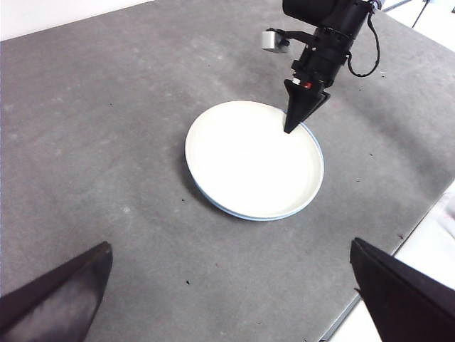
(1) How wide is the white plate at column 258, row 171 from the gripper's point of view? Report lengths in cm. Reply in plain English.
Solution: Looks like 21.0 cm.
